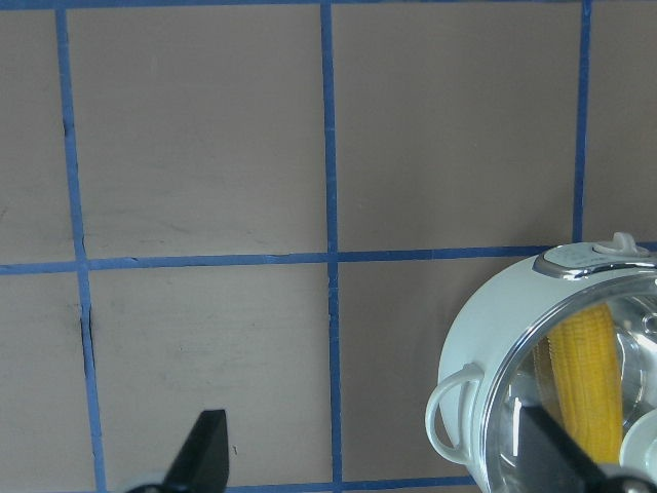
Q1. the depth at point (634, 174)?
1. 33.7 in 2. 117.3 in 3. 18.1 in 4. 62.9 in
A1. 3

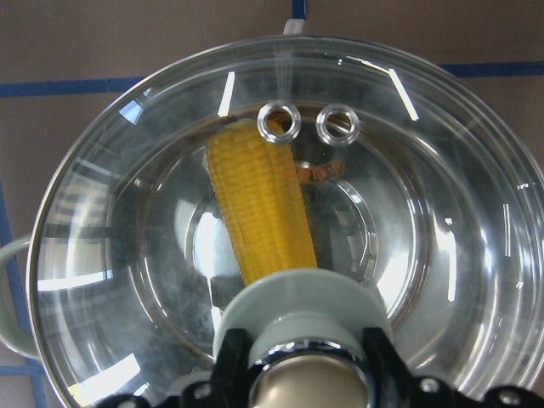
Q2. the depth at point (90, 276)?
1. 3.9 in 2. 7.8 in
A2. 2

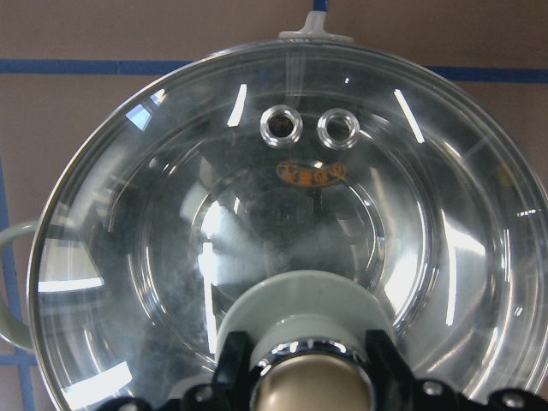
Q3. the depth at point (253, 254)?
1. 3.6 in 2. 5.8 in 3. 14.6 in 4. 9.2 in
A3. 4

